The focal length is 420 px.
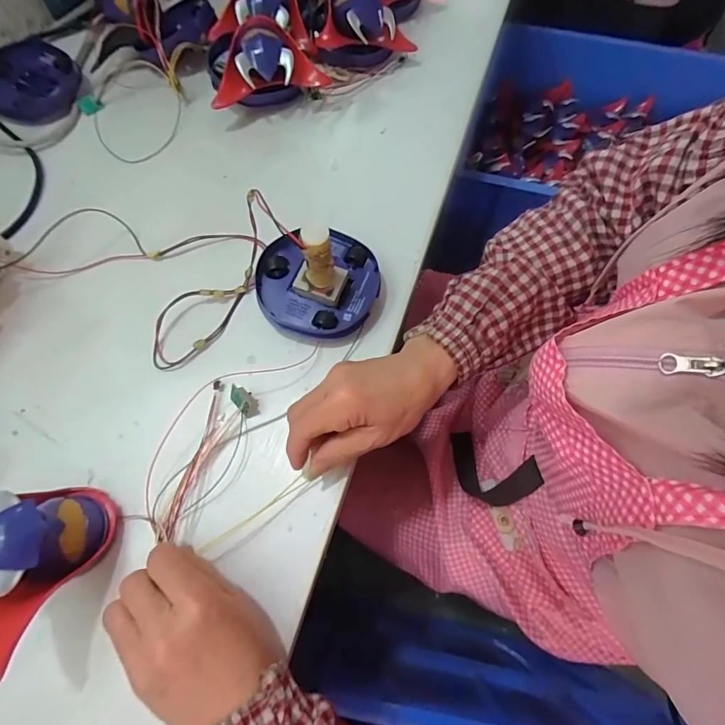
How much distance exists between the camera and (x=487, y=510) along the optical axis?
471mm

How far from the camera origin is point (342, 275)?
369mm

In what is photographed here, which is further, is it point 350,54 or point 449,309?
point 350,54

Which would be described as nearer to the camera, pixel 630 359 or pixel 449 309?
pixel 630 359

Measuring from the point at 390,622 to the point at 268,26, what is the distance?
96.5 cm

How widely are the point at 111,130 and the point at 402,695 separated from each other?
74.2 centimetres

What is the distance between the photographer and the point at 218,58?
1.577ft

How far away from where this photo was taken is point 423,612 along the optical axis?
0.864 m

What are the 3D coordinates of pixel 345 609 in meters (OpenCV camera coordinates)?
(-0.032, 0.472, 0.841)

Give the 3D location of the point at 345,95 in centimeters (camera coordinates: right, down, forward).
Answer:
(-2.1, -32.6, 49.2)

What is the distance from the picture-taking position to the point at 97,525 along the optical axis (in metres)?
0.322

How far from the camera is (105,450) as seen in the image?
13.95 inches

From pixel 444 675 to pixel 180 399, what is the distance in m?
0.506

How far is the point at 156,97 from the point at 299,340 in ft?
1.292

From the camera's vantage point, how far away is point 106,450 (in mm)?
354

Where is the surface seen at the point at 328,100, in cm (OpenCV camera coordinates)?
(-4.1, -31.5, 48.5)

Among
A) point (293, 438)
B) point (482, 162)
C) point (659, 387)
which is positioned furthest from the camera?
point (482, 162)

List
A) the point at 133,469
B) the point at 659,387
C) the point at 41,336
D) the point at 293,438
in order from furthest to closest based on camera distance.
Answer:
the point at 41,336
the point at 133,469
the point at 293,438
the point at 659,387

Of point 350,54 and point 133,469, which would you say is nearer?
point 133,469

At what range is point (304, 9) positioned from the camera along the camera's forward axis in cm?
51.7

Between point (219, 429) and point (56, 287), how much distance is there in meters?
0.228

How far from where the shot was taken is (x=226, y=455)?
13.77 inches

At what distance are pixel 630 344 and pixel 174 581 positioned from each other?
29.8 centimetres
